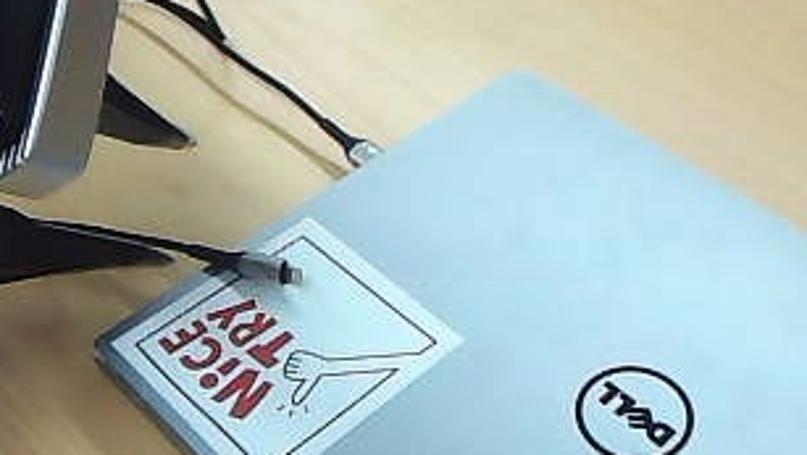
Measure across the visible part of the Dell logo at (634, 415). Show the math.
Real size ≈ 3.9 cm
Opposite edges: (576, 415), (692, 415)
Size in the image = 692 - 576 = 116 px
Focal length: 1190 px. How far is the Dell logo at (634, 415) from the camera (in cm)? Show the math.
Distance from the camera = focal length × real size / size in the image = 1190 × 3.9 / 116 = 40.0 cm
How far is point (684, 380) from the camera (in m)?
0.42
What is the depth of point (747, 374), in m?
0.42
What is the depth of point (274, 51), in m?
0.59
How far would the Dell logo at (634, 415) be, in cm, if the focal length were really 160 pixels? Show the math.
Distance from the camera = focal length × real size / size in the image = 160 × 3.9 / 116 = 5.4 cm
